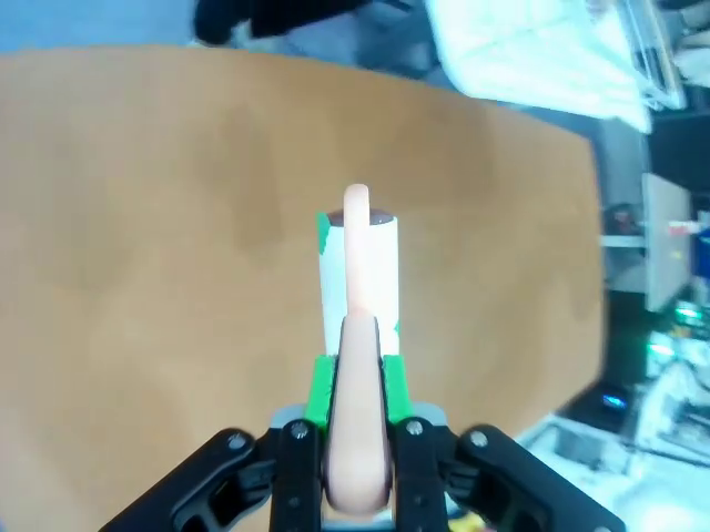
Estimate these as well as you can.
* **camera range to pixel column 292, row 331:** 41.0 cm
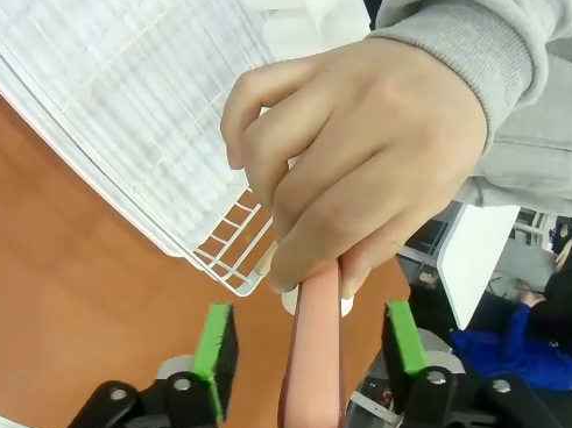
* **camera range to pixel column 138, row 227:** 45.3 cm
